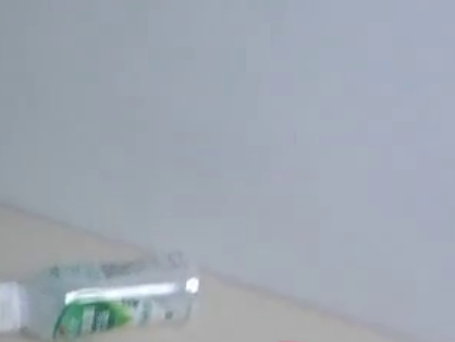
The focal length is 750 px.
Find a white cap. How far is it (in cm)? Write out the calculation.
Pixel: (6, 313)
Edge pixels: (9, 283), (9, 332)
Span in pixels = 332 - 283 = 49 px
Physical span ~ 4.1 cm
Distance = focal length * physical span / span in pixels = 750 * 4.1 / 49 = 62.8 cm
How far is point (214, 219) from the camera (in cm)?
76.2
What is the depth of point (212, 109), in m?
0.71
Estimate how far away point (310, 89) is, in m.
0.67
